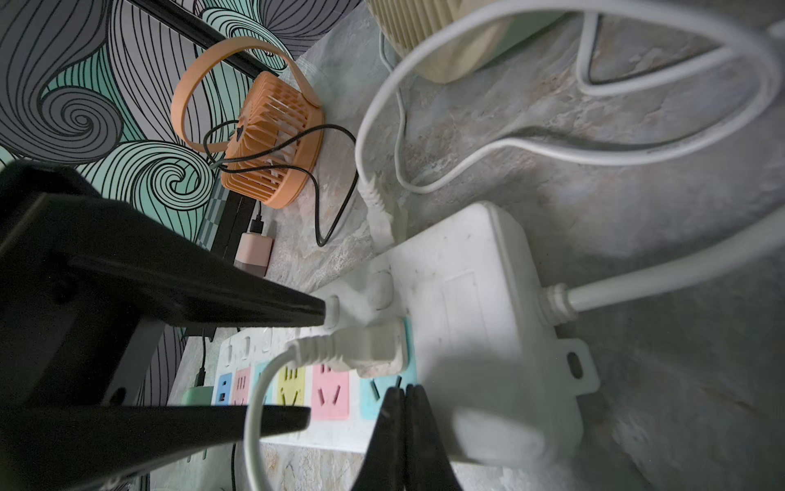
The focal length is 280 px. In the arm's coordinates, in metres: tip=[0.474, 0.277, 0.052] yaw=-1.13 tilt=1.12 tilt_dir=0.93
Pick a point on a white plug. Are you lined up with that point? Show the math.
White plug: pixel (369, 348)
Going straight down, the gripper lands at: (467, 397)
Gap right in the image ≈ -0.009 m
Gap up in the image ≈ 0.015 m
Image right, in the arm's axes = (cos(yaw), sin(yaw)) = (cos(-1.13), sin(-1.13)) = (0.427, -0.904)
Image up, in the arm's axes = (-sin(yaw), cos(yaw)) = (0.904, 0.427)
Move = gap right · image right + gap up · image up = -0.009 · (0.427, -0.904) + 0.015 · (0.904, 0.427) = (0.010, 0.015) m
Goal = tip + move = (0.474, 0.277) + (0.010, 0.015) = (0.484, 0.292) m
Length of the move = √(0.010² + 0.015²) = 0.018 m
Lined up (within 0.02 m)? 0.018 < 0.02, so yes
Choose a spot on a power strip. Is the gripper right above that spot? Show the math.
Power strip: pixel (489, 363)
Going straight down, the gripper lands at: (467, 397)
Gap right in the image ≈ 0.031 m
Gap up in the image ≈ 0.010 m
Image right, in the arm's axes = (cos(yaw), sin(yaw)) = (cos(-1.13), sin(-1.13)) = (0.427, -0.904)
Image up, in the arm's axes = (-sin(yaw), cos(yaw)) = (0.904, 0.427)
Move = gap right · image right + gap up · image up = 0.031 · (0.427, -0.904) + 0.010 · (0.904, 0.427) = (0.022, -0.024) m
Goal = tip + move = (0.474, 0.277) + (0.022, -0.024) = (0.496, 0.253) m
Length of the move = √(0.022² + (-0.024)²) = 0.033 m
Lined up (within 0.02 m)? 0.033 ≥ 0.02, so no
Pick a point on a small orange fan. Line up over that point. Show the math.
Small orange fan: pixel (282, 111)
Going straight down, the gripper lands at: (467, 397)
Gap right in the image ≈ -0.151 m
Gap up in the image ≈ 0.238 m
Image right, in the arm's axes = (cos(yaw), sin(yaw)) = (cos(-1.13), sin(-1.13)) = (0.427, -0.904)
Image up, in the arm's axes = (-sin(yaw), cos(yaw)) = (0.904, 0.427)
Move = gap right · image right + gap up · image up = -0.151 · (0.427, -0.904) + 0.238 · (0.904, 0.427) = (0.151, 0.238) m
Goal = tip + move = (0.474, 0.277) + (0.151, 0.238) = (0.625, 0.515) m
Length of the move = √(0.151² + 0.238²) = 0.282 m
Already lined up (within 0.02 m)? 0.282 ≥ 0.02, so no
